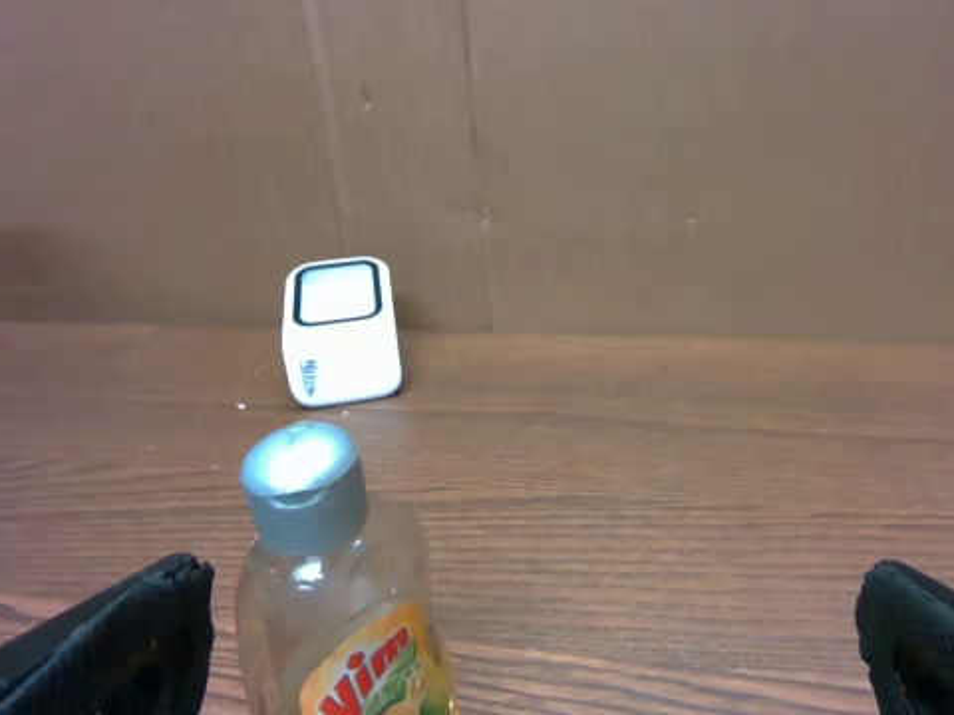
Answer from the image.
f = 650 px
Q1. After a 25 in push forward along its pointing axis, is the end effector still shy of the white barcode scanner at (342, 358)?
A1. no

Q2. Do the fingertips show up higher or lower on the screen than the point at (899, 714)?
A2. In the frame, the fingertips appear higher than the point at (899, 714).

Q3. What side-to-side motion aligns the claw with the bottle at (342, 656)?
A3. Seen from the wrist camera, the bottle at (342, 656) is offset from the fingertips by 5.8 cm left.

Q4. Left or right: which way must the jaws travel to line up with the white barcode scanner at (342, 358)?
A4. To line up with the white barcode scanner at (342, 358), the gripper must shift left.

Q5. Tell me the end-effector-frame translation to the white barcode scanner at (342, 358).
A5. The TCP reaches the white barcode scanner at (342, 358) after a tool-frame translation of 16.8 cm left, 14.3 cm down and 39.1 cm forward.

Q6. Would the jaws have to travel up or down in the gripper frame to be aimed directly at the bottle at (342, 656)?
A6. For pointing at the bottle at (342, 656), the required vertical shift in the tool frame is down.

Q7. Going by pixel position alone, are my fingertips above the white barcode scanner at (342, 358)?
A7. No.

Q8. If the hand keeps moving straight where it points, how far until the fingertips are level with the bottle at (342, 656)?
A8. Along where the gripper points, the separation between its tips and the bottle at (342, 656) is 5.5 cm.

